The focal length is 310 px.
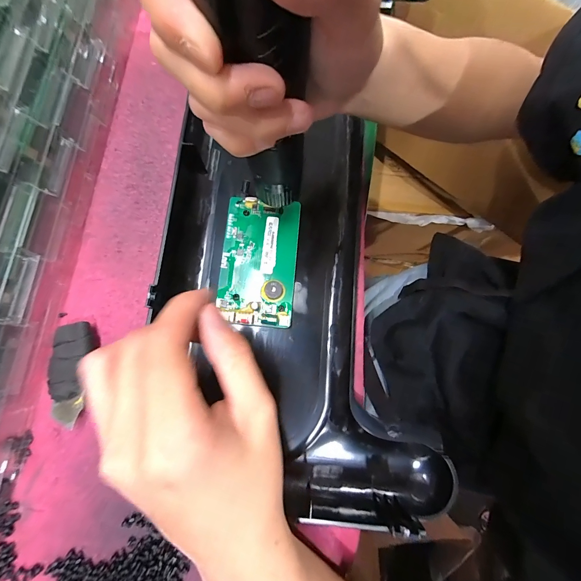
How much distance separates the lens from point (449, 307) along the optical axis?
1.225 feet

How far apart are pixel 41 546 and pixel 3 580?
0.089 ft

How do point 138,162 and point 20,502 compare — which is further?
point 138,162

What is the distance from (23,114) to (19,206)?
2.57 inches

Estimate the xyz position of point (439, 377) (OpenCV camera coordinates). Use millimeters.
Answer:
(173, 100, 355)

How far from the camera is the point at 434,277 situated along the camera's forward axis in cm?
41.2

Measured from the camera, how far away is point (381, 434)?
8.29 inches

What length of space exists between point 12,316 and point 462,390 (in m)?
0.413

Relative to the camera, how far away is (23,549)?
8.41 inches

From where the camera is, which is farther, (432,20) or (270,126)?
(432,20)

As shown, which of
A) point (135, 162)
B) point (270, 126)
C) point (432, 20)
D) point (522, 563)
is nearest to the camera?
point (270, 126)

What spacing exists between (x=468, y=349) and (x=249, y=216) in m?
0.284

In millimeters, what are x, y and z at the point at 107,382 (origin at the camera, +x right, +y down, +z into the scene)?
(-79, 39, 132)

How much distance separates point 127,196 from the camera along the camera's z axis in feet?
0.893

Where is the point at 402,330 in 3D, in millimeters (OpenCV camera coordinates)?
(148, 53, 406)

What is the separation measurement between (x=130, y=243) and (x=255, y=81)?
197 millimetres

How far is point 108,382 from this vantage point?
131 millimetres

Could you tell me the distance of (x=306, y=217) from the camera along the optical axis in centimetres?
27.9

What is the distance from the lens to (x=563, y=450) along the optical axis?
221 mm

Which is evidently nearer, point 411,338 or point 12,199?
point 12,199

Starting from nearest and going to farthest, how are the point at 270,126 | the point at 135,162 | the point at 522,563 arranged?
the point at 270,126, the point at 522,563, the point at 135,162

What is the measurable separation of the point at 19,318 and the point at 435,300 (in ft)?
1.351

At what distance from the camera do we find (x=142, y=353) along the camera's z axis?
12.7 centimetres
